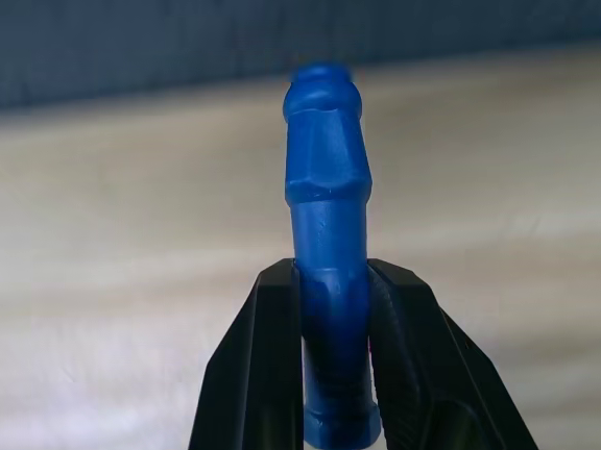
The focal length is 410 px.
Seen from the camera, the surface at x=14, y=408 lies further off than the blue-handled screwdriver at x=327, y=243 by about 9.6 centimetres.
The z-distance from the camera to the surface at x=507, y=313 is 18.3 centimetres.
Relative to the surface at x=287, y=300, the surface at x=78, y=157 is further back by 16.0 centimetres.
